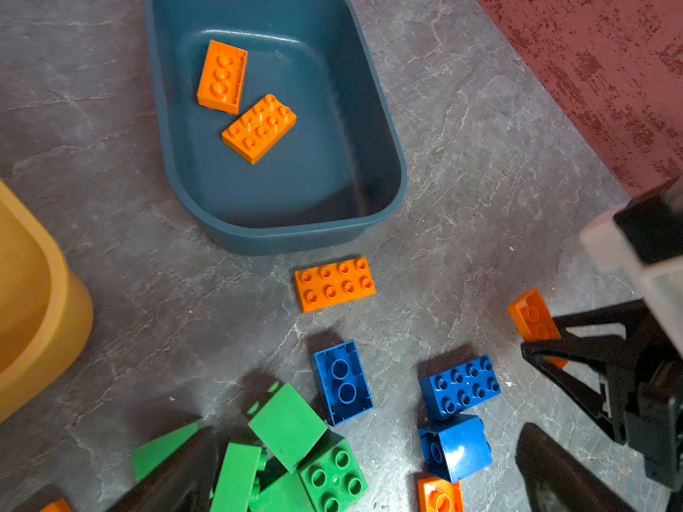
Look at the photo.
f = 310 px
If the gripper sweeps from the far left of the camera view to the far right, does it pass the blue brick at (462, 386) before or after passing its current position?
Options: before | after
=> after
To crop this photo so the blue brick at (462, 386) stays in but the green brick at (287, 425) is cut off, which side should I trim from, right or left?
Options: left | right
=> left
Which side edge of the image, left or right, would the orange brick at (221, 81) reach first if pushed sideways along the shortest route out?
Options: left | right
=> left
